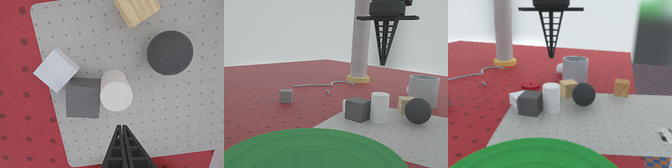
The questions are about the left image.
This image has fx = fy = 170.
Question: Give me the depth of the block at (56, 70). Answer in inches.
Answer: About 9in.

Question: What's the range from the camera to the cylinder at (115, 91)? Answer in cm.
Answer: About 20cm.

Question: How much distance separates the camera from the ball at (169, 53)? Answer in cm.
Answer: About 20cm.

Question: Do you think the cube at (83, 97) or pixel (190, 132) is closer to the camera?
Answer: The cube at (83, 97).

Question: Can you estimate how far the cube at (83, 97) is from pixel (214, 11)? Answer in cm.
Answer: About 21cm.

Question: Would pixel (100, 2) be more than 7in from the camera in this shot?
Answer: Yes.

